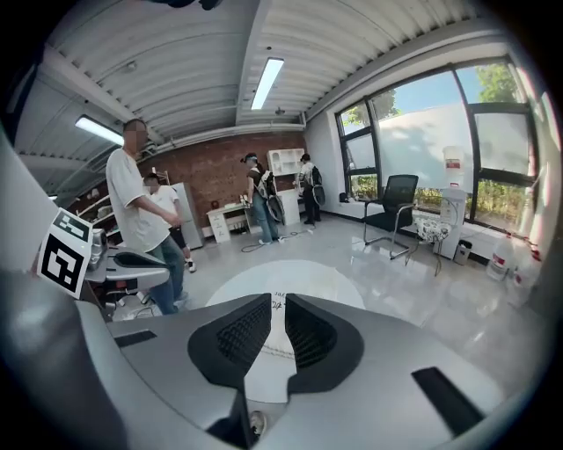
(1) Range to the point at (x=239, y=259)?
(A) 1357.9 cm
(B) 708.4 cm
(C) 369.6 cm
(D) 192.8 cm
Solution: (D)
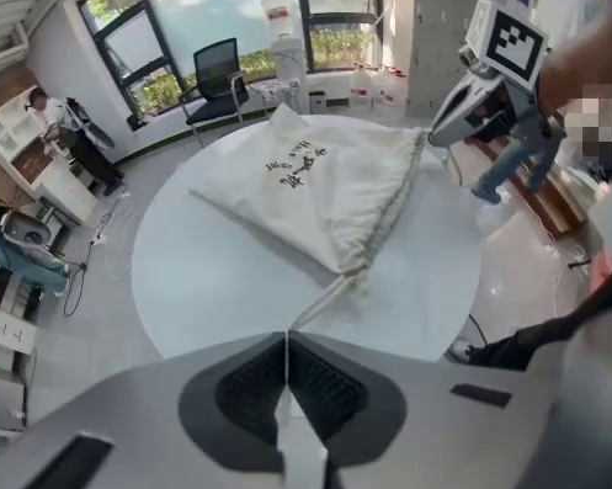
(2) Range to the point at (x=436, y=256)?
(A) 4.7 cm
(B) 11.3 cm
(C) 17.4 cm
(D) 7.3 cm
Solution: (C)
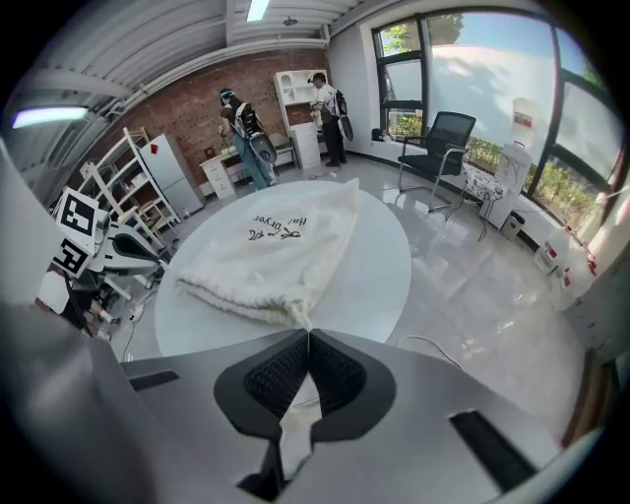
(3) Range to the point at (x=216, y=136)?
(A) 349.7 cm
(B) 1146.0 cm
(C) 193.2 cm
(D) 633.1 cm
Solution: (C)
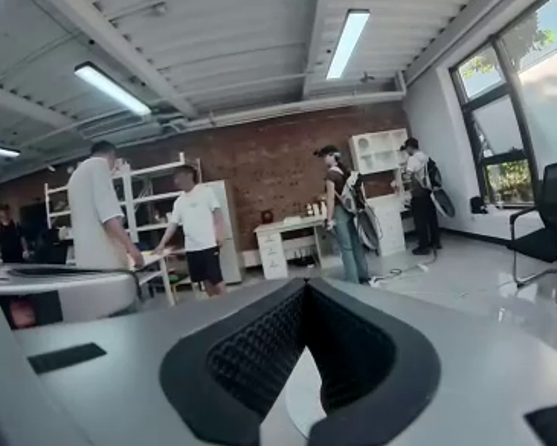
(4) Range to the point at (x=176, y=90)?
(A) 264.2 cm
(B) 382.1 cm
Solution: (A)
